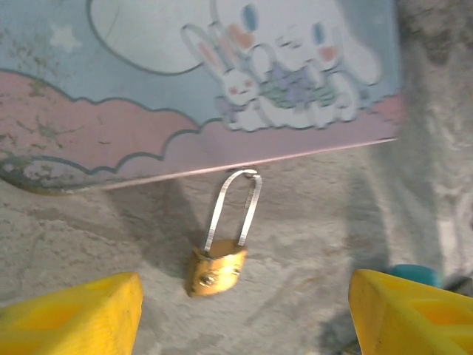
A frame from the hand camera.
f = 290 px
Destination is the pastel tin located at (x=222, y=82). Moving the small brass padlock located at (x=216, y=270) there: closer to the camera or farther from the camera? Answer: Closer
is the robot's hand on the left or right of the small brass padlock located at (x=216, y=270) in this shot? Answer: Right
In the photo, compared with the small brass padlock located at (x=216, y=270), is the pastel tin located at (x=222, y=82) down or up? Answer: Up
